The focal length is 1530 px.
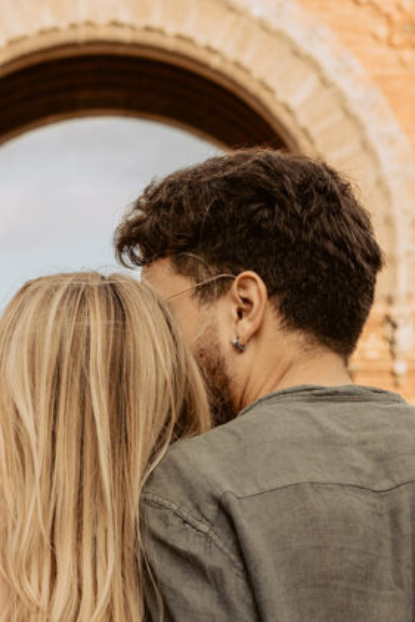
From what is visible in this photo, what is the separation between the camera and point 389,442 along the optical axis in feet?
6.43

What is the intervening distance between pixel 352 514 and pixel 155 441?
274 millimetres

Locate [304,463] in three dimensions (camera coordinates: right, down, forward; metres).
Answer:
(0.12, 0.19, 1.91)

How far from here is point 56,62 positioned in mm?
20605

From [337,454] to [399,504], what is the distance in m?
0.10

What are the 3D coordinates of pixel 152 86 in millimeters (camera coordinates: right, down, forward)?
(-761, -3083, 21407)

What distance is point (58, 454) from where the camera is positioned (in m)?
1.93

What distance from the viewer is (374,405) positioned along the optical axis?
6.78 feet

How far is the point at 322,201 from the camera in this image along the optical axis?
211cm

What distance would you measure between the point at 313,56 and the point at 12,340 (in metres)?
17.7

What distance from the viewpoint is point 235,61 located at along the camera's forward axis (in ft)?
63.2

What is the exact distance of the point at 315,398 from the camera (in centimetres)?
209

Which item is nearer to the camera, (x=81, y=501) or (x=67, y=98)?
(x=81, y=501)

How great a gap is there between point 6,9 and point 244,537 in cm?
1808

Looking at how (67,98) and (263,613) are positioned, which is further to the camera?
(67,98)

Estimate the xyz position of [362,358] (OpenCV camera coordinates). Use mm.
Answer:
(1881, 582, 18819)

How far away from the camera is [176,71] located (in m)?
20.6

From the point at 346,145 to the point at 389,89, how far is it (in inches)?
37.1

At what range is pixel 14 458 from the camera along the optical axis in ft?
6.45

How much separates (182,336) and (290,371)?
181 millimetres
